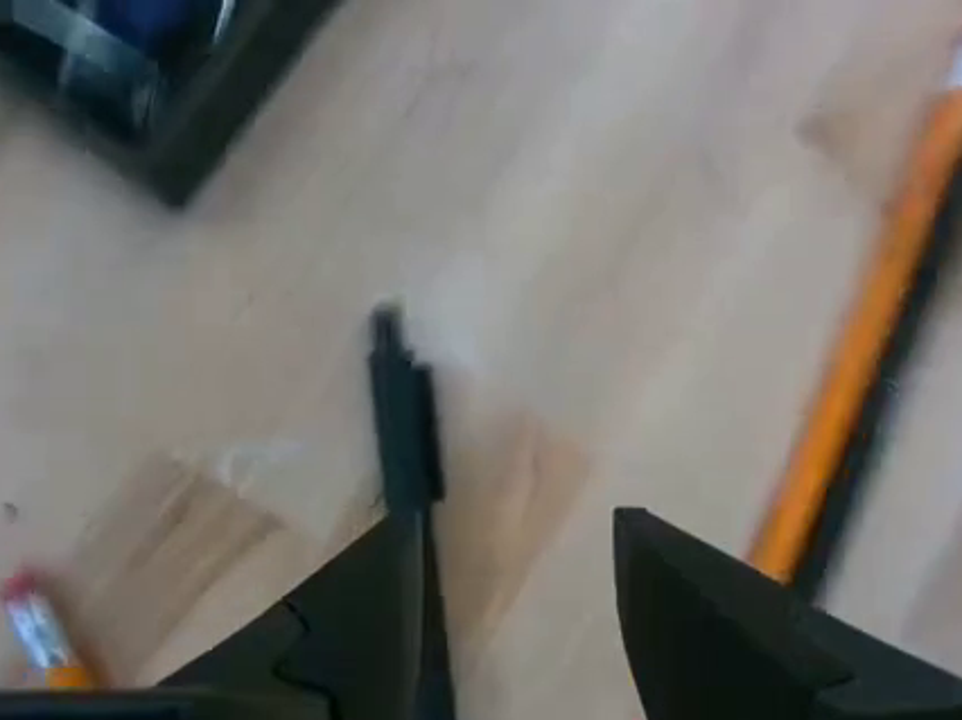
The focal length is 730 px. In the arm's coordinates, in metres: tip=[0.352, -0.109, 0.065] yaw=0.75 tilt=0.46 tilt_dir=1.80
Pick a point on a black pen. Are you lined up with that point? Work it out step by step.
Black pen: at (403, 429)
Spot straight below the gripper: (438, 510)
Gap right in the picture ≈ -0.009 m
Gap up in the picture ≈ 0.018 m
Picture right, in the arm's axes = (cos(yaw), sin(yaw)) = (cos(0.75), sin(0.75)) = (0.732, 0.682)
Picture up, in the arm's axes = (-sin(yaw), cos(yaw)) = (-0.682, 0.732)
Move = gap right × picture right + gap up × picture up = -0.009 × (0.732, 0.682) + 0.018 × (-0.682, 0.732) = (-0.019, 0.007) m
New position = tip + move = (0.352, -0.109) + (-0.019, 0.007) = (0.333, -0.102) m
Length of the move = √((-0.019)² + 0.007²) = 0.02025 m
Lined up (within 0.02 m)? 0.02025 ≥ 0.02, so no
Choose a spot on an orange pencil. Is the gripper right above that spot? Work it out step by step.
Orange pencil: at (854, 384)
Spot straight below the gripper: (438, 510)
Gap right in the picture ≈ 0.104 m
Gap up in the picture ≈ 0.030 m
Picture right, in the arm's axes = (cos(yaw), sin(yaw)) = (cos(0.75), sin(0.75)) = (0.732, 0.682)
Picture up, in the arm's axes = (-sin(yaw), cos(yaw)) = (-0.682, 0.732)
Move = gap right × picture right + gap up × picture up = 0.104 × (0.732, 0.682) + 0.030 × (-0.682, 0.732) = (0.056, 0.093) m
New position = tip + move = (0.352, -0.109) + (0.056, 0.093) = (0.408, -0.016) m
Length of the move = √(0.056² + 0.093²) = 0.109 m
Lined up (within 0.02 m)? 0.109 ≥ 0.02, so no
